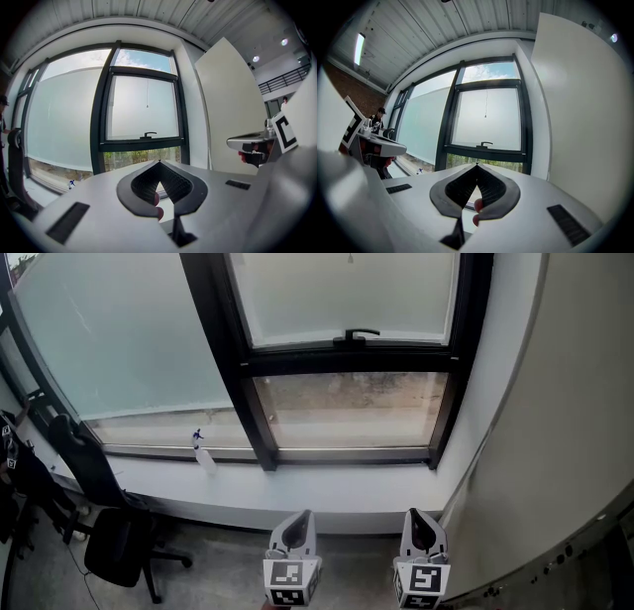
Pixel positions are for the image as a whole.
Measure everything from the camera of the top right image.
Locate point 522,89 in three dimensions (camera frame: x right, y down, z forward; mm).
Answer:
(518, -420, 719)

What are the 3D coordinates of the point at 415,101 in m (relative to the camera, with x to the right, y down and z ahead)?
(-1.386, -0.571, 1.369)

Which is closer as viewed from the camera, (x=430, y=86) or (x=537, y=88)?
(x=537, y=88)

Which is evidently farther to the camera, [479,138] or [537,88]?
[479,138]

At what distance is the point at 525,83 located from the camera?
27.66 inches

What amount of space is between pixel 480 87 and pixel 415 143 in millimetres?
1400

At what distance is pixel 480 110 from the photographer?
892 mm

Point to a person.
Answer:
(378, 116)

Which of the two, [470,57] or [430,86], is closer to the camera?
[470,57]

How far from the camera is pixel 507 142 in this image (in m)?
0.734

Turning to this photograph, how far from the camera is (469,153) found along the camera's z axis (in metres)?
0.740

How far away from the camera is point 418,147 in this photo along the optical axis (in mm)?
1040

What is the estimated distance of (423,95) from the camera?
1314mm

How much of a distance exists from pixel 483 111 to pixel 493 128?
0.775ft

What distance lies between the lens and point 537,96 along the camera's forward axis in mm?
472

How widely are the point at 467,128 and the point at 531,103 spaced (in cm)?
73.6

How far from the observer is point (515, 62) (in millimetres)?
837

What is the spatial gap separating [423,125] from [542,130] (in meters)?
1.503
